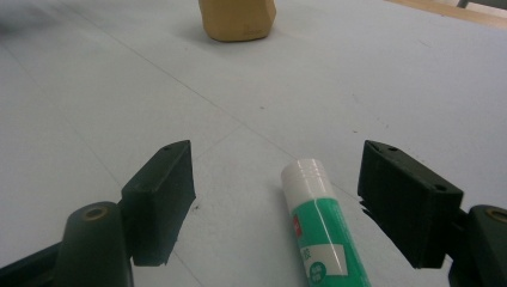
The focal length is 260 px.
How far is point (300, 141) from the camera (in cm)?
18.8
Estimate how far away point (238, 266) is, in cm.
13.3
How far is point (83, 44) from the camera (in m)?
0.292
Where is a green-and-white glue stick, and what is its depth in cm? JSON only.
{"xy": [319, 231], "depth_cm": 11.9}
